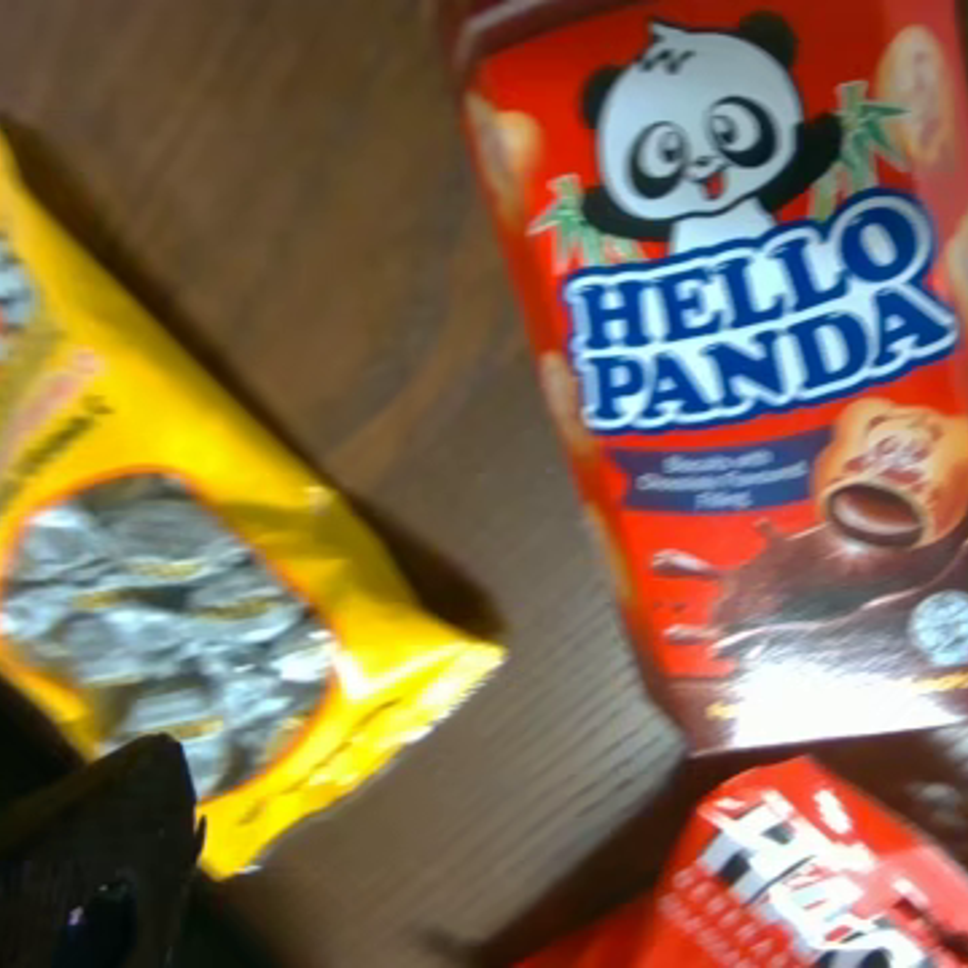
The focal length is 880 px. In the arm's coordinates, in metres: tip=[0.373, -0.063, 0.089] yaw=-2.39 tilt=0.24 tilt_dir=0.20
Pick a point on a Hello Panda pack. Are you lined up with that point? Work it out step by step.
Hello Panda pack: pixel (727, 149)
Where the gripper would land: (675, 584)
Error right in the image ~ 0.006 m
Error up in the image ~ 0.070 m
Image right, in the arm's axes = (cos(yaw), sin(yaw)) = (cos(-2.39), sin(-2.39)) = (-0.731, -0.683)
Image up, in the arm's axes = (-sin(yaw), cos(yaw)) = (0.683, -0.731)
Move = error right * image right + error up * image up = 0.006 * (-0.731, -0.683) + 0.070 * (0.683, -0.731) = (0.043, -0.055) m
New position = tip + move = (0.373, -0.063) + (0.043, -0.055) = (0.416, -0.118) m
Length of the move = sqrt(0.043**2 + (-0.055)**2) = 0.070 m
Lined up (within 0.02 m)? 0.070 >= 0.02, so no
